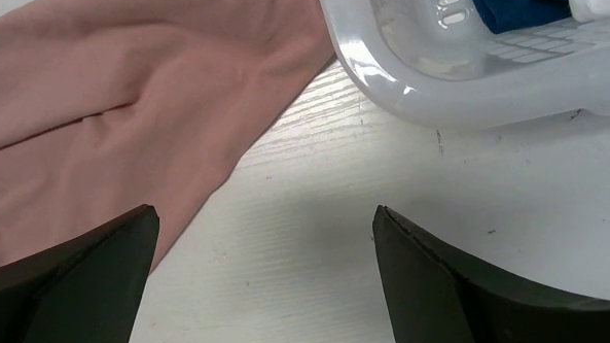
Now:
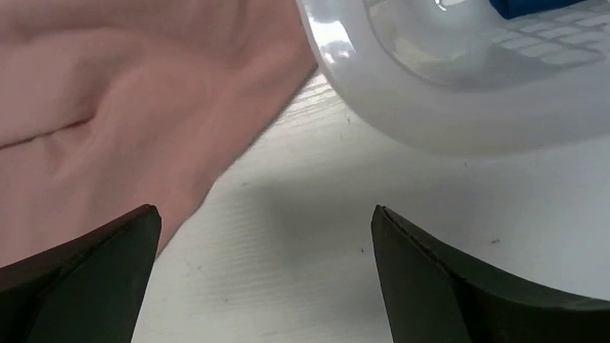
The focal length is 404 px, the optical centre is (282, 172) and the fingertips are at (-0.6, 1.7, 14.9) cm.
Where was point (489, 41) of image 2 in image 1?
[481, 51]
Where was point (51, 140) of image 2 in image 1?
[100, 119]
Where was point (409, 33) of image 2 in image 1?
[416, 46]
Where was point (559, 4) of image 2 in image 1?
[537, 22]
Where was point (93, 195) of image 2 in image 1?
[133, 168]
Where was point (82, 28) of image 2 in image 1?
[135, 23]
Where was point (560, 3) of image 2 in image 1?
[538, 22]
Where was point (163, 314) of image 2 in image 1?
[188, 294]
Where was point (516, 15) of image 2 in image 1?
[503, 31]
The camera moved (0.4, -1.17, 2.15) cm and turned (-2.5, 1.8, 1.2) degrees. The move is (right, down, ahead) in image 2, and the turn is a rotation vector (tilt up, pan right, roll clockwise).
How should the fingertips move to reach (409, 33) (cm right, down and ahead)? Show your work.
In image 1: (416, 46)
Lens distortion: small
Without the rotation = (416, 46) rotated by (2.5, -1.8, -1.2) degrees = (401, 25)
Shift in x = 401 - 409 = -8 px, too small to triangulate
Depth ≈ 17.9 cm
Right of the camera = (x - centre x) · depth / focal length = (409 - 282) · 17.9 / 404 = 5.6 cm
Down from the camera = (y - centre y) · depth / focal length = (33 - 172) · 17.9 / 404 = -6.2 cm
Offset = (right, down, depth) - fingertips = (5.6, -6.2, 17.9) - (-0.6, 1.7, 14.9) = (6.2, -7.9, 3.0) cm
Between the fingers? no
